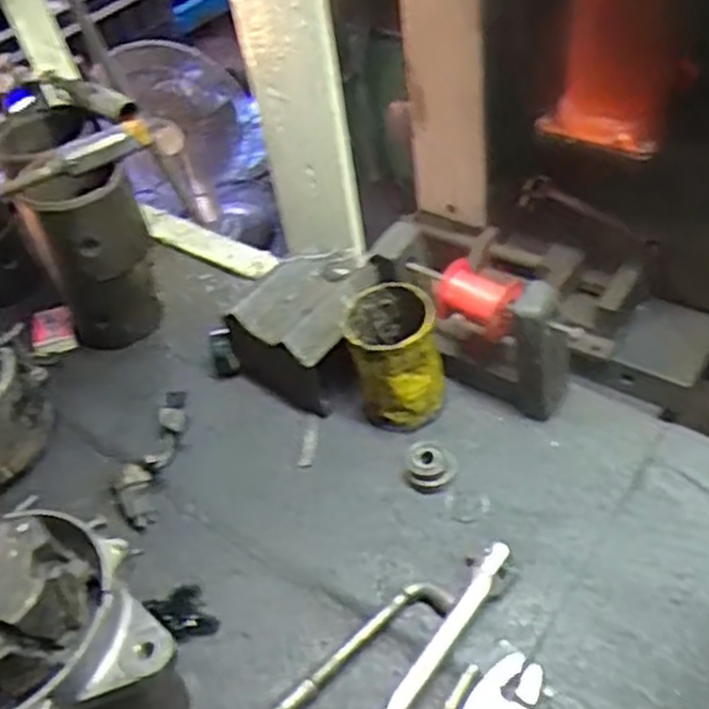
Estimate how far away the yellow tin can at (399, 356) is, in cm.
70.8
